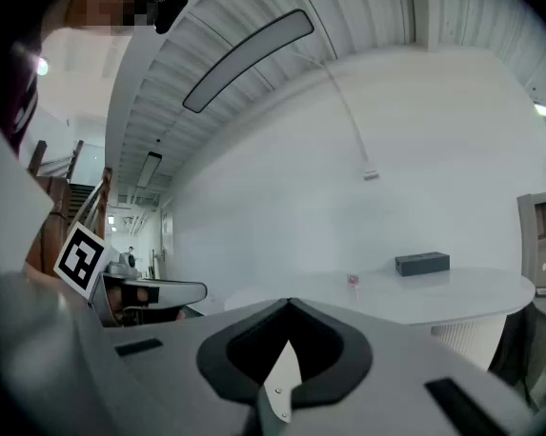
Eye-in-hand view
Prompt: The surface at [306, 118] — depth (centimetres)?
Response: approx. 103.6 centimetres

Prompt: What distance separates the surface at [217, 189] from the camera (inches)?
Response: approx. 64.0 inches

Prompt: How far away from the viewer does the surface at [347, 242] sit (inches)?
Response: approx. 30.7 inches

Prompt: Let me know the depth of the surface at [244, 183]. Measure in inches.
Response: approx. 53.6 inches

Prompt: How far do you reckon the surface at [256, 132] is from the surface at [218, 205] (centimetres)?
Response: approx. 86.4 centimetres

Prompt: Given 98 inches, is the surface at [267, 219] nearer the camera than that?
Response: yes

